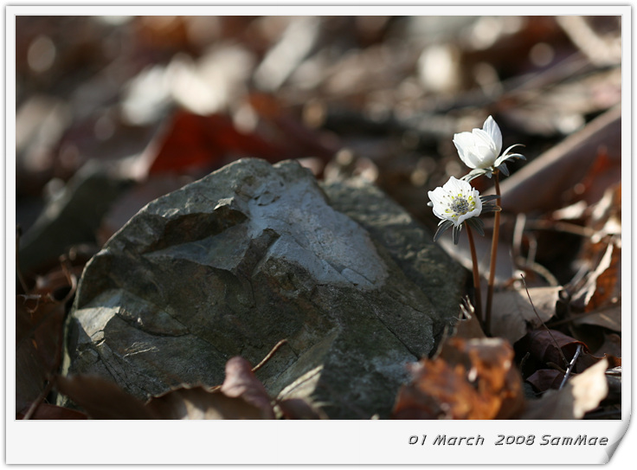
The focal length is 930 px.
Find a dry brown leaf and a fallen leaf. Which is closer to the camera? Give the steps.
Dry brown leaf: at (463, 383), depth ~ 28.7 cm
Fallen leaf: at (202, 144), depth ~ 60.4 cm
Depths: 28.7 < 60.4
Answer: dry brown leaf
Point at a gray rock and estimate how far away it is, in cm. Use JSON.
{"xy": [265, 291], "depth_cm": 33.8}
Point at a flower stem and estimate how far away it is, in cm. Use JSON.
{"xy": [493, 256], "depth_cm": 34.2}
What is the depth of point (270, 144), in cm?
59.7
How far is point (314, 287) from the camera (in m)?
0.332
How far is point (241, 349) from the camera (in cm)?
34.1
